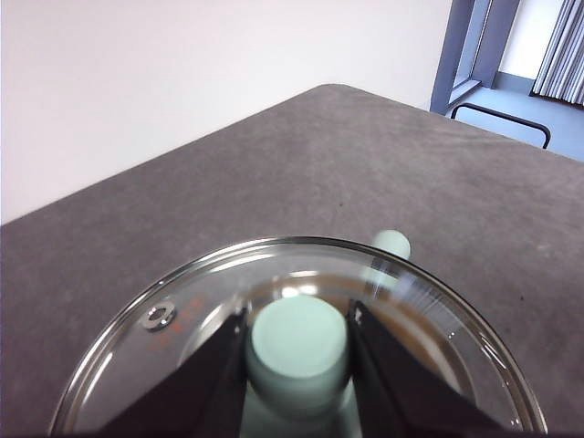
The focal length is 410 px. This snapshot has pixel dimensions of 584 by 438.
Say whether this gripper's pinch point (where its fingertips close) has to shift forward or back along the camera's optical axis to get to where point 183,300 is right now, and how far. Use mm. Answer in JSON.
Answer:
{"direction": "forward", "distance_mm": 45}

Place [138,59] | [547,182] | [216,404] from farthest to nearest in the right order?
[547,182] → [138,59] → [216,404]

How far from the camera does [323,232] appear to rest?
530mm

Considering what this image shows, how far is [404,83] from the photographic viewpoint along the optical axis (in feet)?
4.19

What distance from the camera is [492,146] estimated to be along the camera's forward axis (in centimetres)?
72.7

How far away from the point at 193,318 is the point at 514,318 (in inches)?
15.10

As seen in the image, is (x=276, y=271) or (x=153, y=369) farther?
(x=276, y=271)

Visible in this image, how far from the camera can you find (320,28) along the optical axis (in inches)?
33.10

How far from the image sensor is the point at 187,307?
166mm

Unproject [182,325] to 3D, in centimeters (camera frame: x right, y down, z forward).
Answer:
(-4.5, 4.1, 16.3)

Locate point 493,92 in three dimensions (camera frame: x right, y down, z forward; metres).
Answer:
(1.495, -0.977, 3.209)

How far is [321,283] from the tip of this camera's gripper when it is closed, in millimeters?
60

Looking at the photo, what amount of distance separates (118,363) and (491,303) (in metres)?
0.41

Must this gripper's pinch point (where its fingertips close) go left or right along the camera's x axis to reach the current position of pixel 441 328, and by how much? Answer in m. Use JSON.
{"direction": "right", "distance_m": 0.056}

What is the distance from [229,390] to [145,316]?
8.4 cm

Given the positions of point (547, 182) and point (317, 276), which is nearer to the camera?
point (317, 276)

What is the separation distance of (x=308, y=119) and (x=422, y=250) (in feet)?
1.25

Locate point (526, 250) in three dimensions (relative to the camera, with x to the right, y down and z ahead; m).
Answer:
(0.282, 0.039, 0.517)

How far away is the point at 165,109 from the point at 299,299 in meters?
0.58

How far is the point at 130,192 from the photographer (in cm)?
57.6

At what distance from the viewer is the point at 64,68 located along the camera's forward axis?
494 millimetres

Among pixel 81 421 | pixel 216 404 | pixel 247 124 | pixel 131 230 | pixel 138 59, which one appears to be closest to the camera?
pixel 216 404

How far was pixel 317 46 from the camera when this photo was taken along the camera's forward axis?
2.809 feet

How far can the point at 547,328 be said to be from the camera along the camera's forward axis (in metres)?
0.43

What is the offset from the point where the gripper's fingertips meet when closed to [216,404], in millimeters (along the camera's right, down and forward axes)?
(-17, 6, -42)

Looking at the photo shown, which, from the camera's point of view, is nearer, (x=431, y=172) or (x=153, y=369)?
(x=153, y=369)

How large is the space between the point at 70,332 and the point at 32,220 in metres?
0.20
